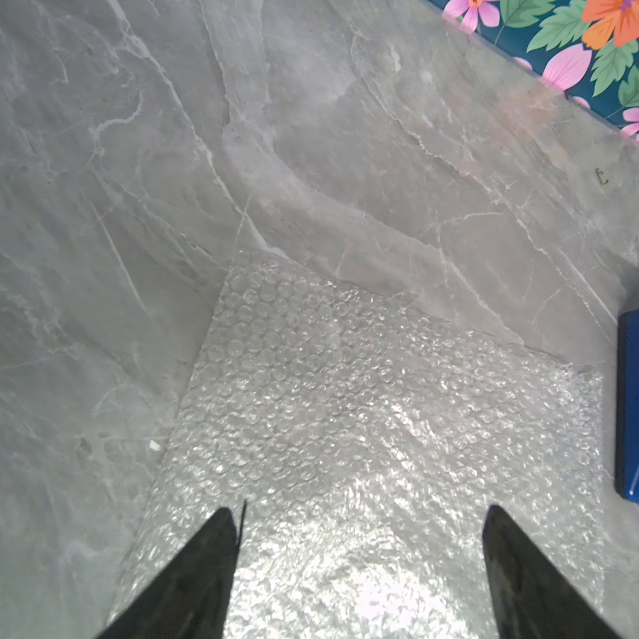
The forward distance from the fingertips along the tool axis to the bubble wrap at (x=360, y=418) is 0.110 meters.
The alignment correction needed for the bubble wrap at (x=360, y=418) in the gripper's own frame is 0.008 meters left and 0.063 meters down.
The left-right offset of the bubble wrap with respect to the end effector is 0.008 meters left.
